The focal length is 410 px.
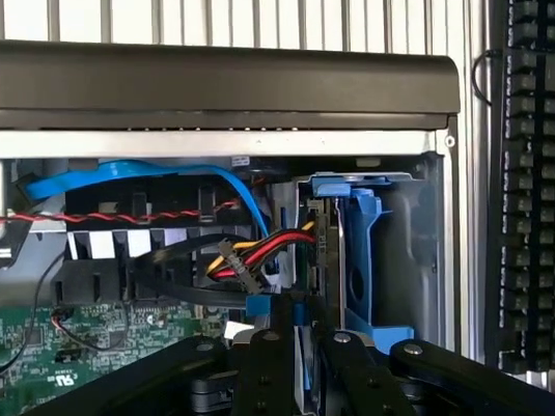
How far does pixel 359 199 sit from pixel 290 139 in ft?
0.204

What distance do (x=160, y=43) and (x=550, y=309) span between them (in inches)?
16.35

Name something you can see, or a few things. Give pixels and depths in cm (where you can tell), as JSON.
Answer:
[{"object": "keyboard", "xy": [548, 150], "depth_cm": 36.3}, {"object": "disk", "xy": [305, 358]}]

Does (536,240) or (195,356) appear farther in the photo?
(536,240)

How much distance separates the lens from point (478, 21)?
0.384m

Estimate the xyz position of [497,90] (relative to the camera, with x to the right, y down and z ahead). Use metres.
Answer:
(0.205, -0.109, 0.379)

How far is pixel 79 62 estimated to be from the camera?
0.516 feet

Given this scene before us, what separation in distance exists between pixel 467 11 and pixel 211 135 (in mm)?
335

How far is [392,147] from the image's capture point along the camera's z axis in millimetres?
186

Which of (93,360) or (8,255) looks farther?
(93,360)

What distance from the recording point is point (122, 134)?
163 mm

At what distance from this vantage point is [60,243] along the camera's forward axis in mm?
308

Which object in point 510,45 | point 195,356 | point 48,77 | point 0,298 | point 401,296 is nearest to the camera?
point 195,356

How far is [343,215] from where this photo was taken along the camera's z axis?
0.238 meters

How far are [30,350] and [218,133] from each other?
0.246 metres

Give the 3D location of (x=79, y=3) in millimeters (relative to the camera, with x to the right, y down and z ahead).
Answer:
(-159, -165, 316)

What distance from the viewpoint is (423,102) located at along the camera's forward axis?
0.612 ft

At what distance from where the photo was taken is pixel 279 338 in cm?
10.9
